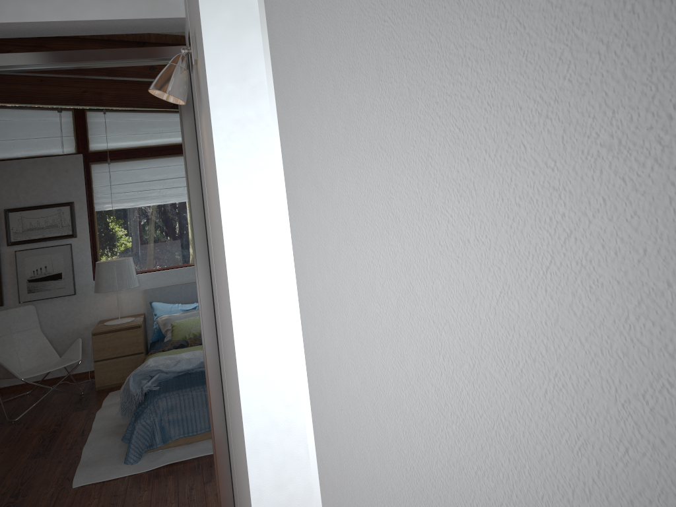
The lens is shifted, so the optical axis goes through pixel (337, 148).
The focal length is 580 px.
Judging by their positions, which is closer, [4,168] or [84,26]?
[84,26]

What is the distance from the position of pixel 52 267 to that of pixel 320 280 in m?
5.93

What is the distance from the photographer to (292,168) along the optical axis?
1.84 ft

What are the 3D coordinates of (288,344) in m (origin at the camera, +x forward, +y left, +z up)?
(1.48, 0.13, -0.50)

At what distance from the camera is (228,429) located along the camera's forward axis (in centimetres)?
206

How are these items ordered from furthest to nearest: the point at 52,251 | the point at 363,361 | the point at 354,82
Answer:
the point at 52,251
the point at 363,361
the point at 354,82

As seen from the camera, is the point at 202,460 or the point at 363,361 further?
the point at 202,460

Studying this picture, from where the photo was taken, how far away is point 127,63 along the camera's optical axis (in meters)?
2.23

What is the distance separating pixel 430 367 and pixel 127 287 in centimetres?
561

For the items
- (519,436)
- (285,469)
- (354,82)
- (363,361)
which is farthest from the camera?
(285,469)

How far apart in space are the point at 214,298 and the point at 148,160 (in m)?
4.28

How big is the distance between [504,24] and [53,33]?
238 cm

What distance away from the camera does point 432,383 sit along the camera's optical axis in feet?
0.93

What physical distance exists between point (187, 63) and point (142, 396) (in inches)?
122

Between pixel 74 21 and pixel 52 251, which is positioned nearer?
pixel 74 21

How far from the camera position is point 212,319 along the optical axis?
2.18m

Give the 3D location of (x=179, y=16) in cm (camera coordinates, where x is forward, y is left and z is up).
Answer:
(223, 61, 51)

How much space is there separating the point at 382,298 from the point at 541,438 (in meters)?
0.15

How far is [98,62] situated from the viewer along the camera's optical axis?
219cm

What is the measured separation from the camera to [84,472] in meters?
3.38

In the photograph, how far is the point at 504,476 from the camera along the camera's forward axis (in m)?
0.23

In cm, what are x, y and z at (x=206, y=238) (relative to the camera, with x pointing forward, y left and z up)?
(220, 50, -34)

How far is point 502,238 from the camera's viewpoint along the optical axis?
21 cm
